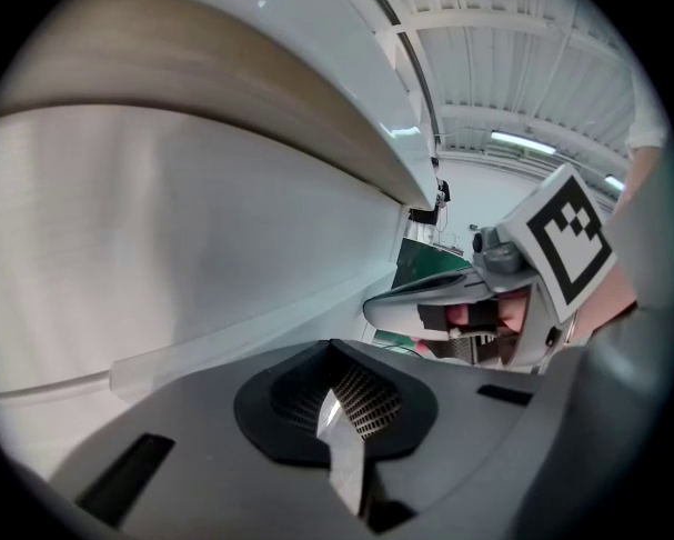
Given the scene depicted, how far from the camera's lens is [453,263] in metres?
0.37

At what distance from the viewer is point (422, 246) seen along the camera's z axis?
376 millimetres

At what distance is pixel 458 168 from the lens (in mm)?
2724

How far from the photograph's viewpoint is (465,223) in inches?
114.94

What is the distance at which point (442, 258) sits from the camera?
375 mm

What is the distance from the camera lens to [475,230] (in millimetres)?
2840

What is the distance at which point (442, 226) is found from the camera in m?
3.10

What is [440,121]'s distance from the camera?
1894 millimetres
